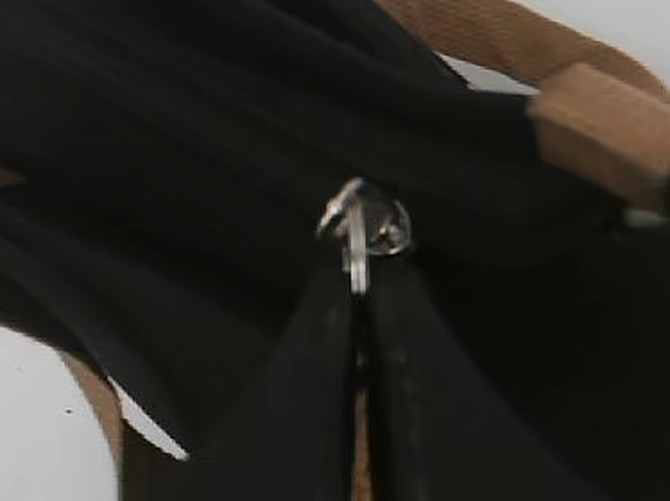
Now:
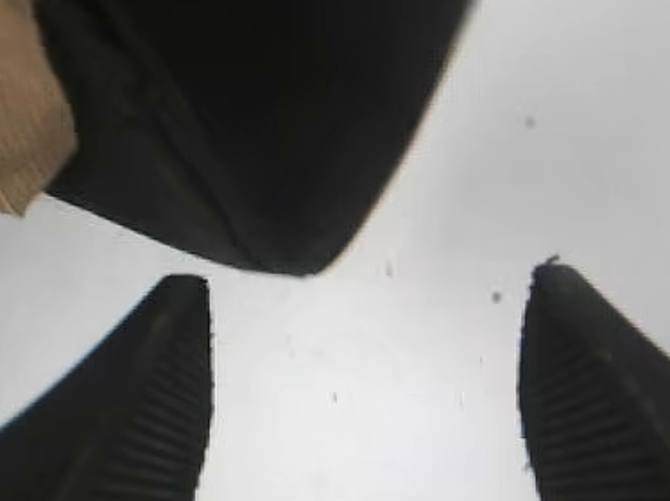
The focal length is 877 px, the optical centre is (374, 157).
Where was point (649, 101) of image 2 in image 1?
out of view
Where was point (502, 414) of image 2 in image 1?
out of view
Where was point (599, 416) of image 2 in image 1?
on the gripper
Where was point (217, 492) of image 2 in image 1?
out of view
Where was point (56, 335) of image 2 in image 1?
out of view
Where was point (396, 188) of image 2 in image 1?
out of view
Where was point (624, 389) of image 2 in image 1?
on the gripper
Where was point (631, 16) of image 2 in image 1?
out of view
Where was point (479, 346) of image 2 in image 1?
out of view
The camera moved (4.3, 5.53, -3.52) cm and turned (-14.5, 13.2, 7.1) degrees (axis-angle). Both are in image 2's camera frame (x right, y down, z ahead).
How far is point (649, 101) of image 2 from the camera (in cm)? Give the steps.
In image 1: out of view, so can't triangulate
Depth ≈ 33.3 cm
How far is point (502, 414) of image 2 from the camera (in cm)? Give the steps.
In image 1: out of view, so can't triangulate
Depth ≈ 33.6 cm
